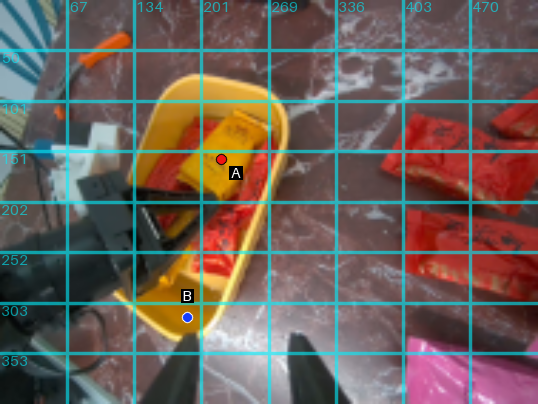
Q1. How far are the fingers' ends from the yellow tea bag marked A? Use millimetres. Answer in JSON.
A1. {"result_mm": 187}

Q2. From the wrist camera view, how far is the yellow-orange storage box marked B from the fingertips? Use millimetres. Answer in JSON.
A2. {"result_mm": 184}

